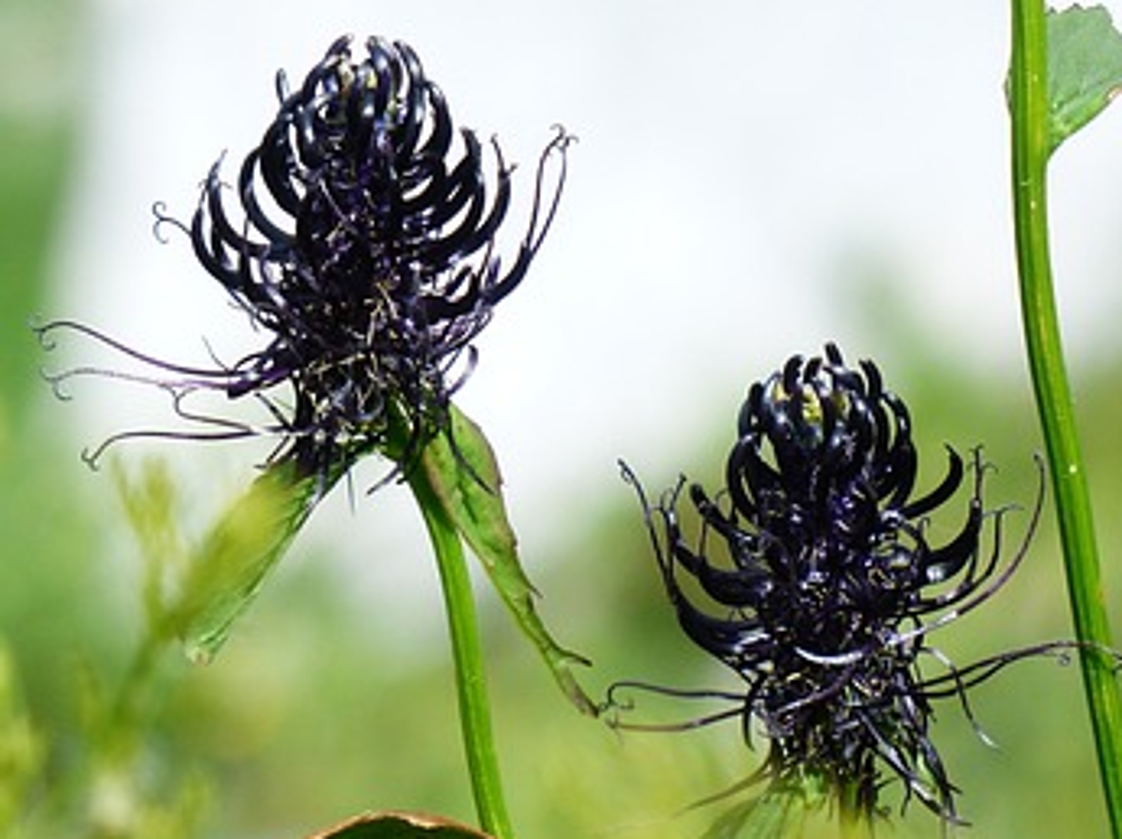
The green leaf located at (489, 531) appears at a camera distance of 39.9 centimetres.
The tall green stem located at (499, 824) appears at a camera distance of 40.1 centimetres.
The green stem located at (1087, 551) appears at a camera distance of 38.9 centimetres.
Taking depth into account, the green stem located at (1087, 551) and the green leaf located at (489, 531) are 4.9 centimetres apart.
